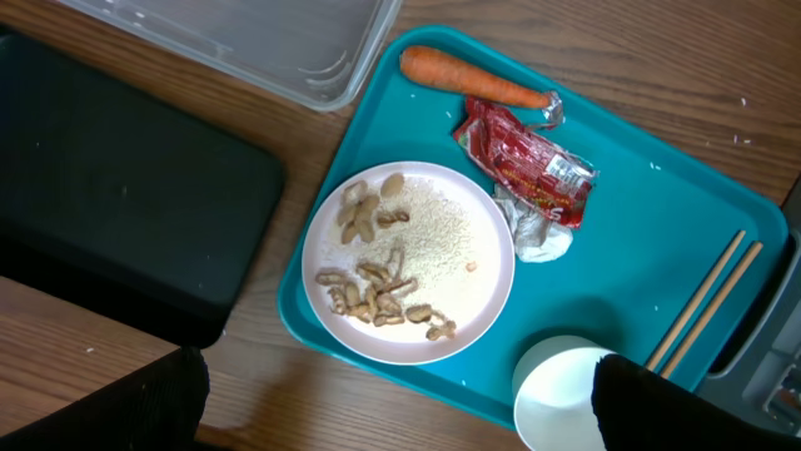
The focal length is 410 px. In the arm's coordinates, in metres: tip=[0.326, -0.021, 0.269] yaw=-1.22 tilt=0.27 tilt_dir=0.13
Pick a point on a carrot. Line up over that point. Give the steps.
Carrot: at (434, 69)
Spot straight below the gripper: (382, 205)
Gap right in the image ≈ 0.041 m
Gap up in the image ≈ 0.111 m
Image right, in the arm's axes = (cos(yaw), sin(yaw)) = (cos(-1.22), sin(-1.22)) = (0.344, -0.939)
Image up, in the arm's axes = (-sin(yaw), cos(yaw)) = (0.939, 0.344)
Move = gap right * image right + gap up * image up = 0.041 * (0.344, -0.939) + 0.111 * (0.939, 0.344) = (0.118, 0.000) m
Goal = tip + move = (0.326, -0.021) + (0.118, 0.000) = (0.444, -0.021) m
Length of the move = sqrt(0.118^2 + 0.000^2) = 0.118 m
Lined up before the move (within 0.02 m)? 0.118 >= 0.02, so no
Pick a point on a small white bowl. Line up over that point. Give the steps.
Small white bowl: at (555, 370)
Spot straight below the gripper: (382, 205)
Gap right in the image ≈ 0.171 m
Gap up in the image ≈ -0.163 m
Image right, in the arm's axes = (cos(yaw), sin(yaw)) = (cos(-1.22), sin(-1.22)) = (0.344, -0.939)
Image up, in the arm's axes = (-sin(yaw), cos(yaw)) = (0.939, 0.344)
Move = gap right * image right + gap up * image up = 0.171 * (0.344, -0.939) + (-0.163) * (0.939, 0.344) = (-0.094, -0.217) m
Goal = tip + move = (0.326, -0.021) + (-0.094, -0.217) = (0.232, -0.238) m
Length of the move = sqrt((-0.094)^2 + (-0.217)^2) = 0.236 m
Lined up before the move (within 0.02 m)? 0.236 >= 0.02, so no
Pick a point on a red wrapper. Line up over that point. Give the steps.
Red wrapper: at (530, 164)
Spot straight below the gripper: (382, 205)
Gap right in the image ≈ 0.126 m
Gap up in the image ≈ 0.038 m
Image right, in the arm's axes = (cos(yaw), sin(yaw)) = (cos(-1.22), sin(-1.22)) = (0.344, -0.939)
Image up, in the arm's axes = (-sin(yaw), cos(yaw)) = (0.939, 0.344)
Move = gap right * image right + gap up * image up = 0.126 * (0.344, -0.939) + 0.038 * (0.939, 0.344) = (0.079, -0.105) m
Goal = tip + move = (0.326, -0.021) + (0.079, -0.105) = (0.405, -0.126) m
Length of the move = sqrt(0.079^2 + (-0.105)^2) = 0.131 m
Lined up before the move (within 0.02 m)? 0.131 >= 0.02, so no
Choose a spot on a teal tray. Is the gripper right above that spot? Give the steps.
Teal tray: at (607, 295)
Spot straight below the gripper: (382, 205)
Gap right in the image ≈ 0.220 m
Gap up in the image ≈ -0.087 m
Image right, in the arm's axes = (cos(yaw), sin(yaw)) = (cos(-1.22), sin(-1.22)) = (0.344, -0.939)
Image up, in the arm's axes = (-sin(yaw), cos(yaw)) = (0.939, 0.344)
Move = gap right * image right + gap up * image up = 0.220 * (0.344, -0.939) + (-0.087) * (0.939, 0.344) = (-0.006, -0.237) m
Goal = tip + move = (0.326, -0.021) + (-0.006, -0.237) = (0.320, -0.258) m
Length of the move = sqrt((-0.006)^2 + (-0.237)^2) = 0.237 m
Lined up (within 0.02 m)? 0.237 >= 0.02, so no
